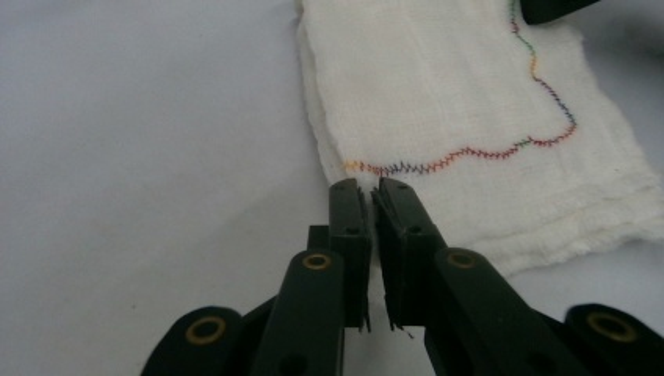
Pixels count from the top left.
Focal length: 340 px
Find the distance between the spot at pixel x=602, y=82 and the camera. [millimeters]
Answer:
about 181 mm
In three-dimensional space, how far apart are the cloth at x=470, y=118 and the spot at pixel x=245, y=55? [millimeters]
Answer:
about 96 mm
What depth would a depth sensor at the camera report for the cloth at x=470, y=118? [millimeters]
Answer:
about 121 mm
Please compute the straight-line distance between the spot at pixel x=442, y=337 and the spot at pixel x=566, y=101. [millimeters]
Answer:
about 132 mm
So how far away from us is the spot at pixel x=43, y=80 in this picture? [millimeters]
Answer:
about 125 mm
